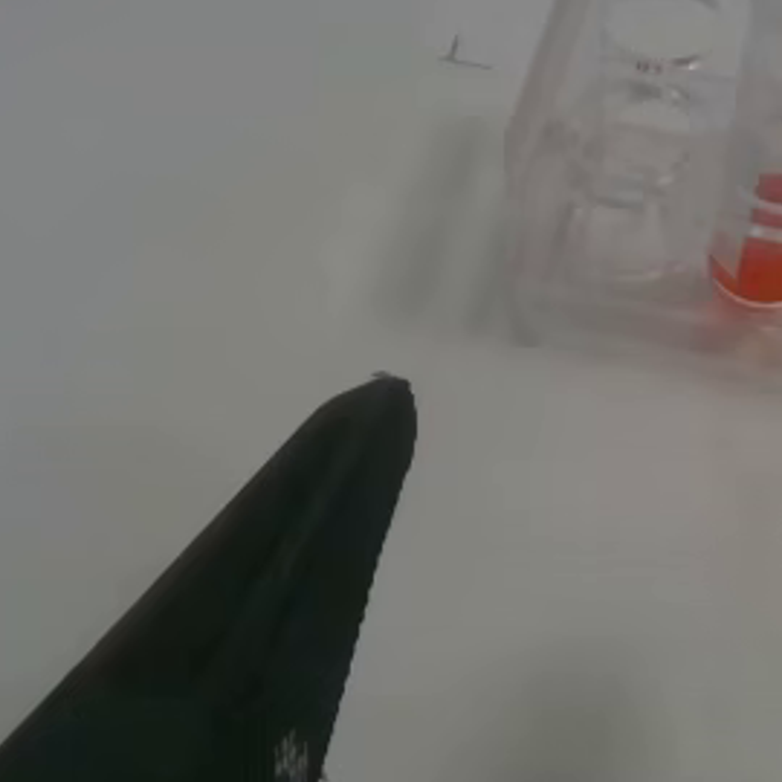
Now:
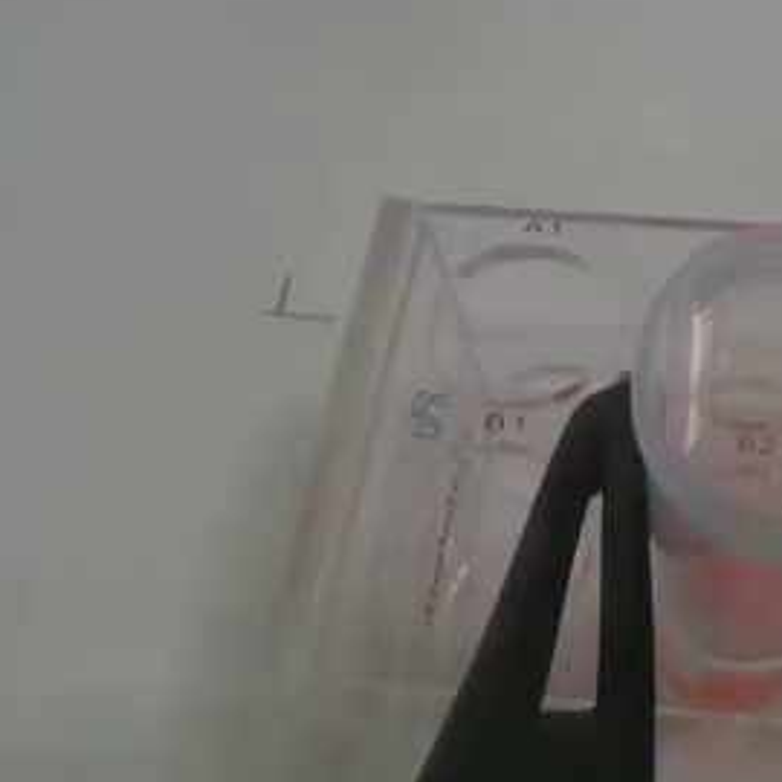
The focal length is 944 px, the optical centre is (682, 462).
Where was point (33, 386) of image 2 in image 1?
[274, 78]
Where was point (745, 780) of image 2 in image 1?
[753, 382]
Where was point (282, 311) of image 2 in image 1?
[454, 58]
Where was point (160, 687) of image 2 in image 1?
[359, 275]
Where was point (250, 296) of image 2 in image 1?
[433, 42]
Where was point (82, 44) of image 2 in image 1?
out of view
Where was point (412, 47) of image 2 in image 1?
out of view
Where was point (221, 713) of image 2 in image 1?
[400, 296]
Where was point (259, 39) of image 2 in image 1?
out of view
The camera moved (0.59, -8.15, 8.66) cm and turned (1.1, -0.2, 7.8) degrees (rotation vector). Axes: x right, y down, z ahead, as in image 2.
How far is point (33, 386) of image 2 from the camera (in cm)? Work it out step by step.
In image 1: (274, 78)
Lens distortion: too large to triangulate
Depth by eye ≈ 21.8 cm
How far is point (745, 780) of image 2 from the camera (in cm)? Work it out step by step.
In image 1: (753, 382)
Lens distortion: small
Without the rotation = (753, 382) rotated by (-1.1, 0.2, -7.8) degrees = (746, 391)
Disparity in y = 391 - 780 = -389 px
Pixels from centre = 391 - 462 = -71 px
Depth = (focal length × move down - pixels from centre × move ahead) / disparity = (944 × (-8.15) - (-71) × 8.66) / (-389) = (-7693.6 - (-614.86)) / (-389) = -7078.74 / (-389) = 18.2 cm
